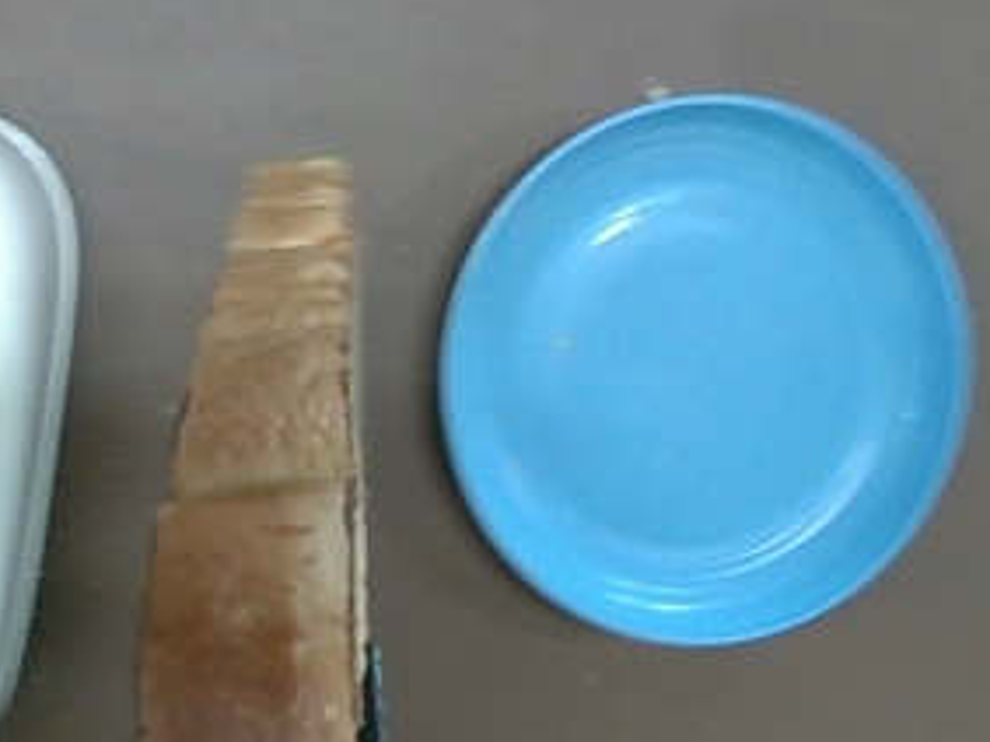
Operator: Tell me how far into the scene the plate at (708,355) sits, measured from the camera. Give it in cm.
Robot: Roughly 50.3 cm
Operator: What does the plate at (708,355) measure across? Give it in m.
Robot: Roughly 0.199 m
